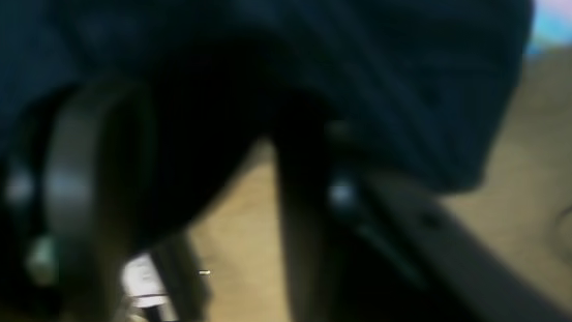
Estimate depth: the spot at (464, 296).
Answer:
About 6.9 centimeters.
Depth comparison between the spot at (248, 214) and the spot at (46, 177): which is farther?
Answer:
The spot at (248, 214).
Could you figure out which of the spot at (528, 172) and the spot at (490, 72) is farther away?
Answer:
The spot at (528, 172).
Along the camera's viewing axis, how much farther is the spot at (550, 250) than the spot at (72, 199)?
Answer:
About 86.2 centimeters.
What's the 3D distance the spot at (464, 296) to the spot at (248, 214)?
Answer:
About 85.6 centimeters.
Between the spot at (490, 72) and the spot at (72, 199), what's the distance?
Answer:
About 9.1 centimeters.
